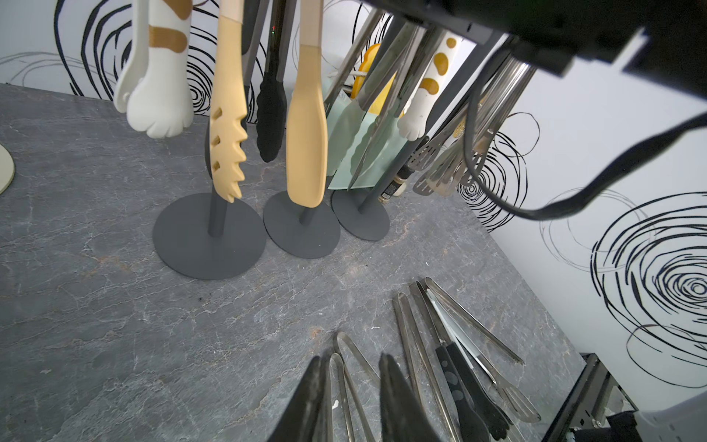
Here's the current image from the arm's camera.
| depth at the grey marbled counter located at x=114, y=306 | 25.9 cm |
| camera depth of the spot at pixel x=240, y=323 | 30.4 cm |
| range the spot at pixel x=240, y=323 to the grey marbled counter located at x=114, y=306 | 12.6 cm |
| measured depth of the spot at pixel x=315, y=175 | 16.3 cm |
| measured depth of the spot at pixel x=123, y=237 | 29.9 cm |
